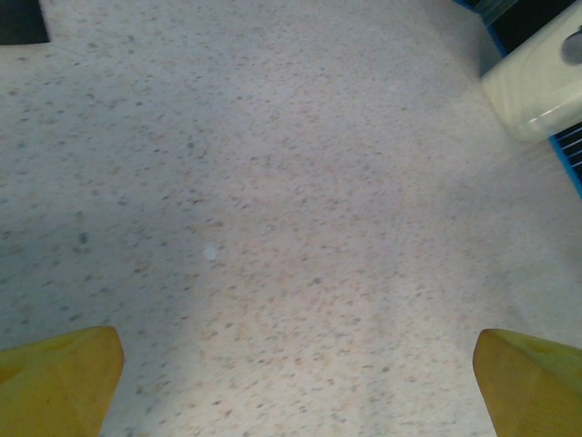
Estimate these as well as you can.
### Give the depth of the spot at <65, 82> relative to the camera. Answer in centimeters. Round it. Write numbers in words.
twenty centimetres

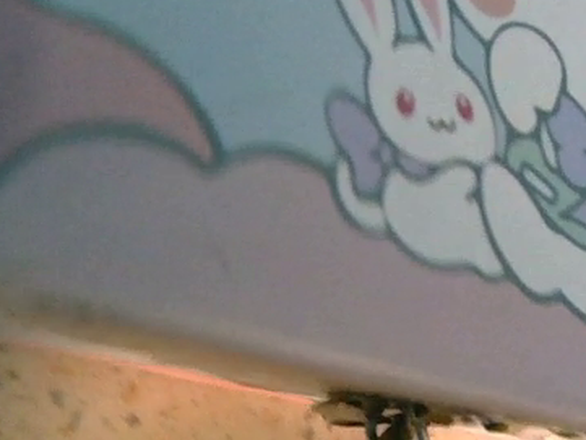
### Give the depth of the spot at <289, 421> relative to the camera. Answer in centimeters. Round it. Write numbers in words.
twelve centimetres

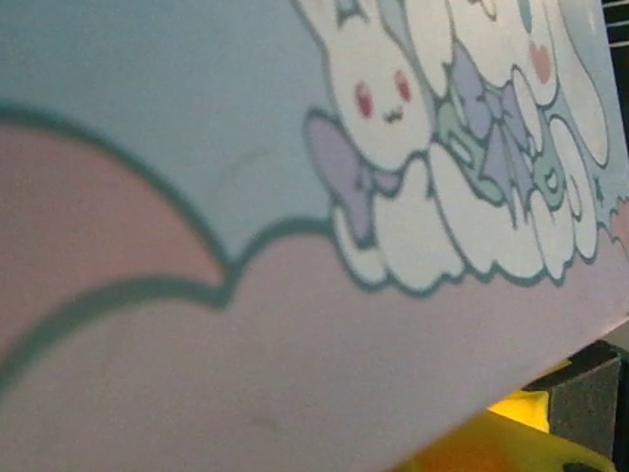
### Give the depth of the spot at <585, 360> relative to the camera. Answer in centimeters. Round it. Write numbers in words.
fourteen centimetres

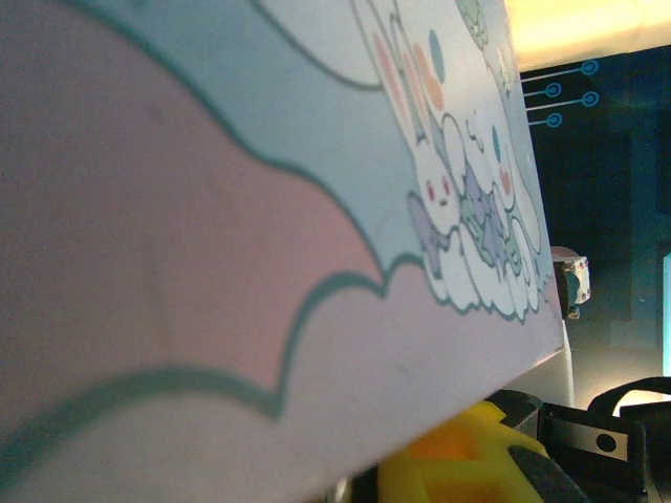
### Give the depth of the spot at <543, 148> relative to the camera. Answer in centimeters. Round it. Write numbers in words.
fifty-two centimetres

